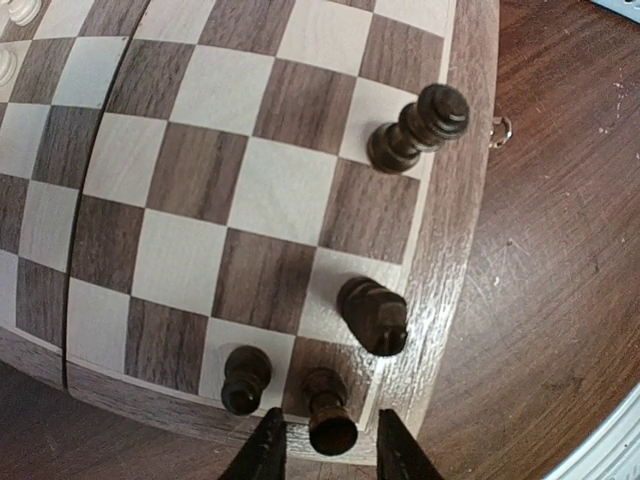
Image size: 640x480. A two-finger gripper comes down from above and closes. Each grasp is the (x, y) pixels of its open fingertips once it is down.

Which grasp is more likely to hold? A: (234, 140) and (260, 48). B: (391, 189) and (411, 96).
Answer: B

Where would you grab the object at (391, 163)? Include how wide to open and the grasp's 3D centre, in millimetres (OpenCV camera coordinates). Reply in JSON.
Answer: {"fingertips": [[365, 93], [439, 187]], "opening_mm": 35, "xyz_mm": [22, -32, 93]}

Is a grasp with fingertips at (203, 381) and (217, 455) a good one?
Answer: No

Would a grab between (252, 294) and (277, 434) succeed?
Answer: Yes

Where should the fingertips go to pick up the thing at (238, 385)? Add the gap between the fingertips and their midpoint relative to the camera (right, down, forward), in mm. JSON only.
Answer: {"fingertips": [[216, 336], [284, 402]], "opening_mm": 32, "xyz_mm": [-25, 39, 102]}

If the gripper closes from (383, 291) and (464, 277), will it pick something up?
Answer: No

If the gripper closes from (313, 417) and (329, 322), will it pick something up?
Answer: No

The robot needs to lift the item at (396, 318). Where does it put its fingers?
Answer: [[310, 294], [409, 311]]

